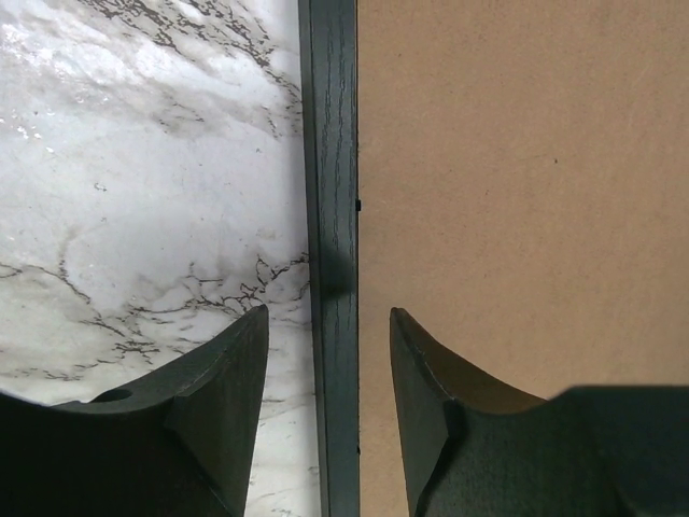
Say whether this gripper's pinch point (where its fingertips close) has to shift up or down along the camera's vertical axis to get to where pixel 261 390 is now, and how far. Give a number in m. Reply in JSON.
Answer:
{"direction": "down", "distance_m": 0.021}

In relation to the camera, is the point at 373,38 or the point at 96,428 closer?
the point at 96,428

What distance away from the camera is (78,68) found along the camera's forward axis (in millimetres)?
125

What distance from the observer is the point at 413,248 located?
175 millimetres

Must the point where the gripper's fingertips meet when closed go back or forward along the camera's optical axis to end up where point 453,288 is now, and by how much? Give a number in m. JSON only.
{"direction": "forward", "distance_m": 0.040}

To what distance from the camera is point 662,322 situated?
10.02 inches

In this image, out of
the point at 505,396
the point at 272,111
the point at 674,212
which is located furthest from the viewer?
the point at 674,212

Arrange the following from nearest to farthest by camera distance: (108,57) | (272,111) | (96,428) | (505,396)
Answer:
(96,428), (505,396), (108,57), (272,111)

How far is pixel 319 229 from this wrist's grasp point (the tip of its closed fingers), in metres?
0.031

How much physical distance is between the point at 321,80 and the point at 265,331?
84mm

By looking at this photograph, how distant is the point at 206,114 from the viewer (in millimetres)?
141

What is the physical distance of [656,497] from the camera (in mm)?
29

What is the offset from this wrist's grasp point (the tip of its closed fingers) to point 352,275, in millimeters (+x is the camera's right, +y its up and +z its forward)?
(8, 14, 14)

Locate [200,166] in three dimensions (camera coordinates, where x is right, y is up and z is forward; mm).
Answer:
(-51, 34, 146)

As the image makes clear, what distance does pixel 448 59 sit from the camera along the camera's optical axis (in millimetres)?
154

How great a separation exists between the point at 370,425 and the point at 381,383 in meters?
0.023

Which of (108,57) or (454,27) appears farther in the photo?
(454,27)

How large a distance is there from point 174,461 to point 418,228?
128 millimetres

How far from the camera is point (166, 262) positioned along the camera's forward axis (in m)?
0.152

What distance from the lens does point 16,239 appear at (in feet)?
0.438

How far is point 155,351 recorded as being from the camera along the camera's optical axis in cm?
16.1

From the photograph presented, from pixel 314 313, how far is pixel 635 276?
0.604 feet

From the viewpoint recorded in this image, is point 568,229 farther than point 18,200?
Yes

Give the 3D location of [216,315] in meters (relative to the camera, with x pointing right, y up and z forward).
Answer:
(-0.051, -0.020, 0.165)

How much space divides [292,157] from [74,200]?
0.073 metres

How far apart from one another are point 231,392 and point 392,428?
0.413ft

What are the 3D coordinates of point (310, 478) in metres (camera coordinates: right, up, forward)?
(-0.019, -0.107, 0.208)
